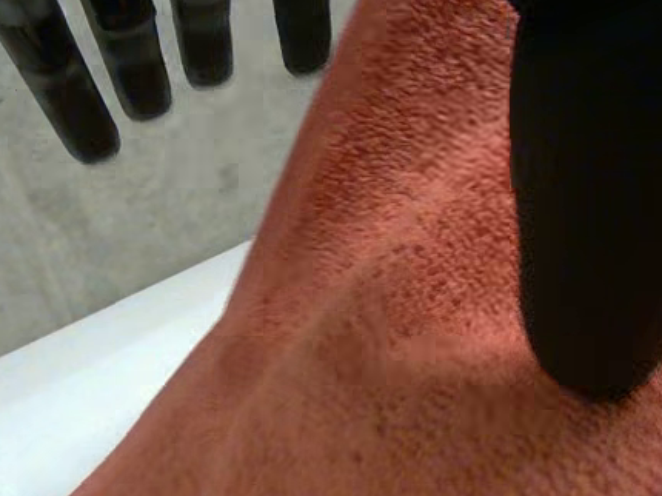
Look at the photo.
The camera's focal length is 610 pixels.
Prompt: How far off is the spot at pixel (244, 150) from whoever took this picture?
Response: 26.4 inches

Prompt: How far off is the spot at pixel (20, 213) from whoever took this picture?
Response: 20.4 inches

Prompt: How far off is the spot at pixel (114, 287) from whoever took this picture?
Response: 22.4 inches

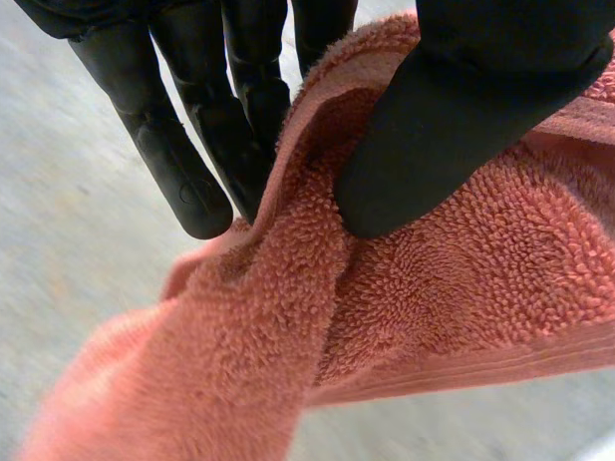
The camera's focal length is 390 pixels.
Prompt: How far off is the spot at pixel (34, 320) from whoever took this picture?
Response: 23.1 inches

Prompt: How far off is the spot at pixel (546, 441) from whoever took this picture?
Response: 25.8 inches

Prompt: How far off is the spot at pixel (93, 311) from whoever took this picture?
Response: 23.8 inches

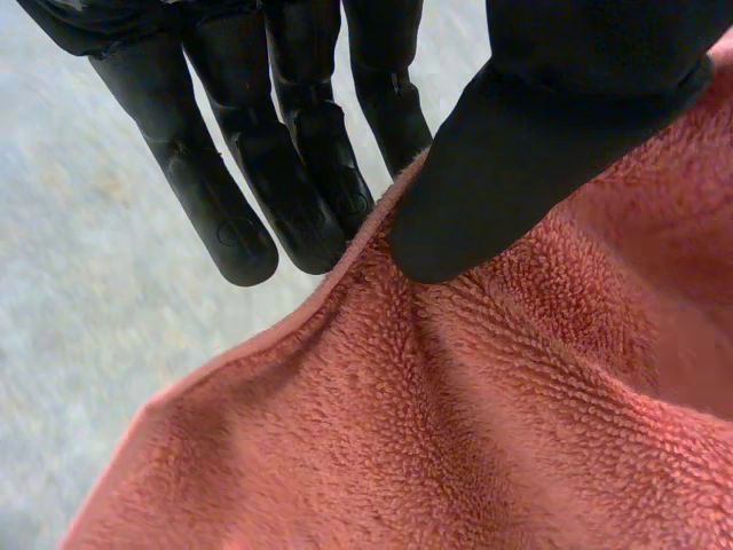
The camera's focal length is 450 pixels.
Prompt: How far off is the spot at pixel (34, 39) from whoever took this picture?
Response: 21.4 inches

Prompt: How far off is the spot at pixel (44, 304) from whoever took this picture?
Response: 21.3 inches

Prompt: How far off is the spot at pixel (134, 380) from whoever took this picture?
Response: 22.4 inches

